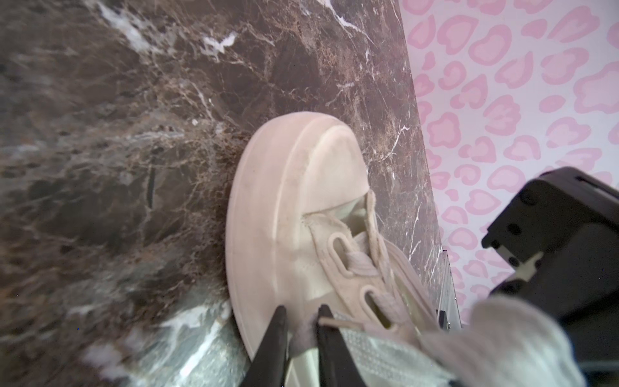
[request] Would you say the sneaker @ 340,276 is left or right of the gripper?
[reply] right
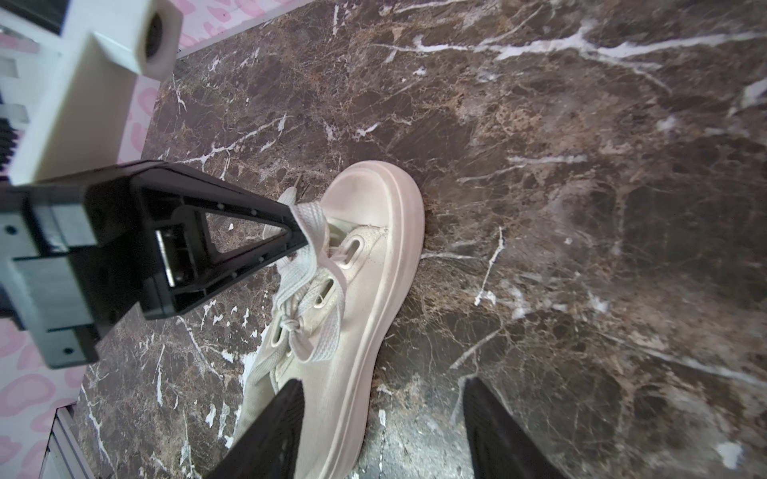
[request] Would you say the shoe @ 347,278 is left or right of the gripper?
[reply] left
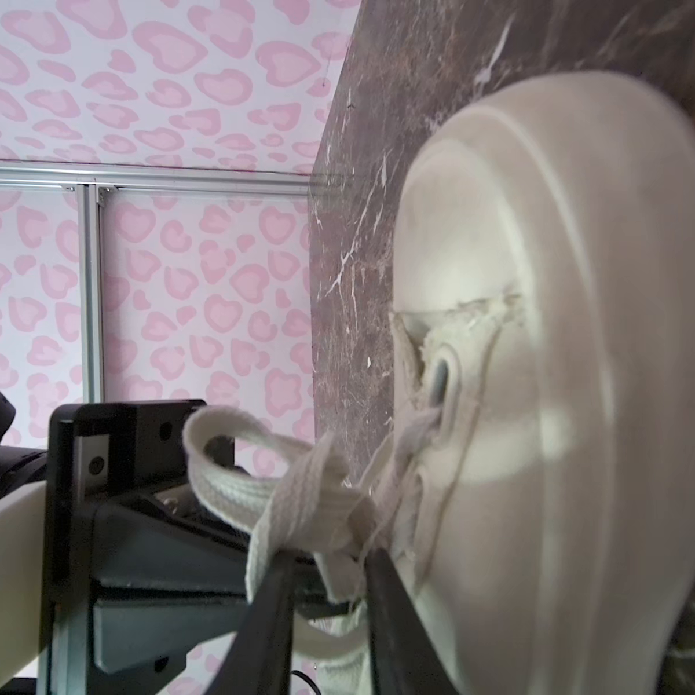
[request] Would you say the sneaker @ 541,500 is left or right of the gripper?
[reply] right
